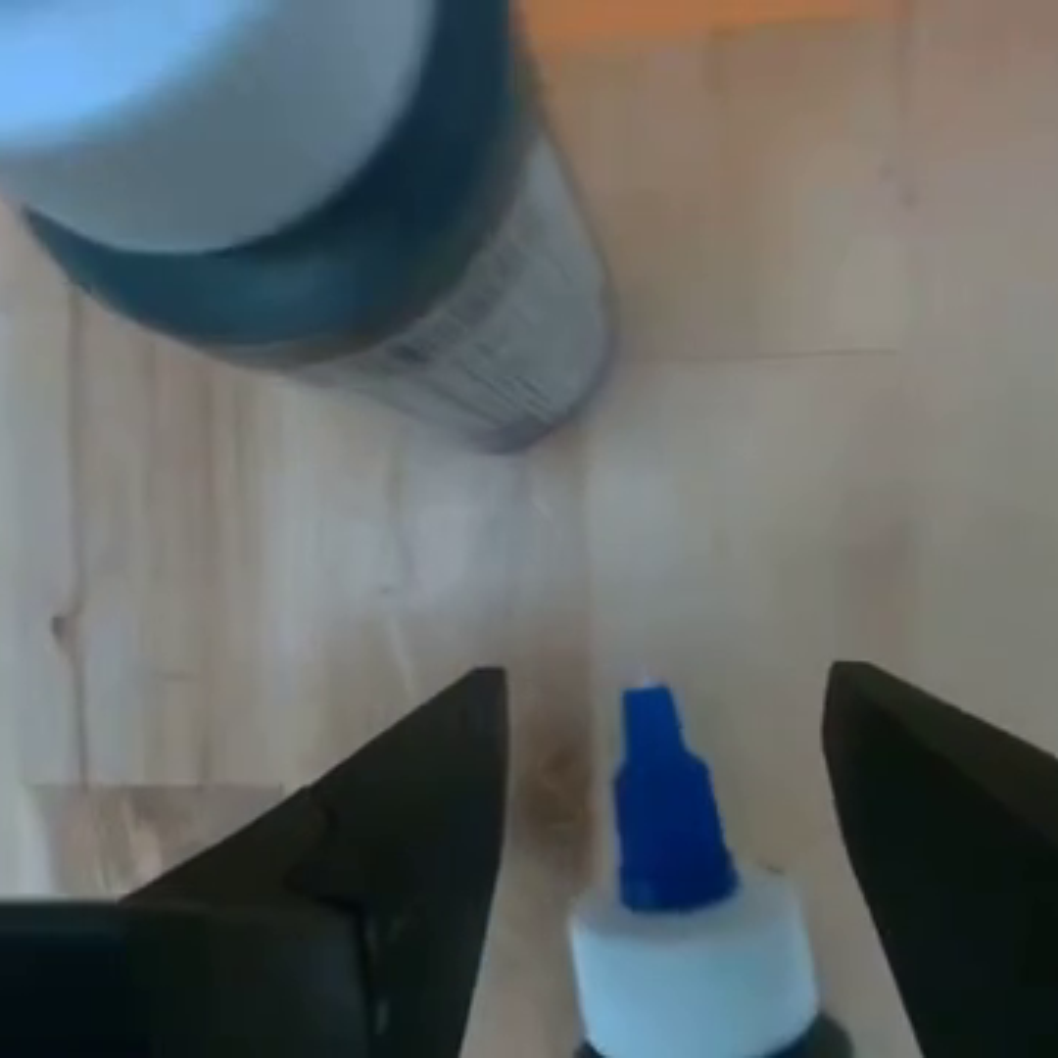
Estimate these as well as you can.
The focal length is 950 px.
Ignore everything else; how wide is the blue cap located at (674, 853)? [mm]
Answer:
11 mm
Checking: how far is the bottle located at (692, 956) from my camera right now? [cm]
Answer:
10.1 cm
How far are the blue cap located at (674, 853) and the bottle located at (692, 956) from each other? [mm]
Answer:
11 mm
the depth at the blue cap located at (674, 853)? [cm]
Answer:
10.6 cm
